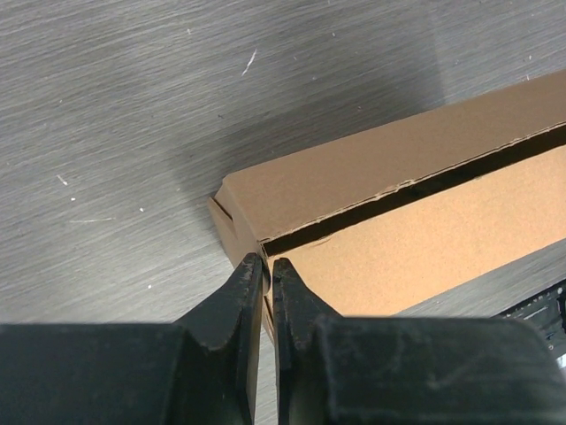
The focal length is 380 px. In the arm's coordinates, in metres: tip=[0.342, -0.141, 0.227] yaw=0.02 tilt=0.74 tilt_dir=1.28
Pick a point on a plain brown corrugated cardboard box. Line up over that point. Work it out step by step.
Plain brown corrugated cardboard box: pixel (401, 208)
Spot straight below the gripper: (206, 194)
Offset right in the picture ≈ 0.076 m
Offset up in the picture ≈ 0.013 m, after correcting for the viewing angle (in raw pixels, the point is below the landing spot)
Picture right, in the arm's axes = (cos(yaw), sin(yaw)) = (cos(0.02), sin(0.02)) = (1.000, 0.020)
Picture up, in the arm's axes = (-sin(yaw), cos(yaw)) = (-0.020, 1.000)
Move = offset right × picture right + offset up × picture up = 0.076 × (1.000, 0.020) + 0.013 × (-0.020, 1.000) = (0.076, 0.015) m
New position = tip + move = (0.342, -0.141) + (0.076, 0.015) = (0.418, -0.126) m
Distance to move = √(0.076² + 0.015²) = 0.077 m
Lined up already (within 0.02 m)? 0.077 ≥ 0.02, so no
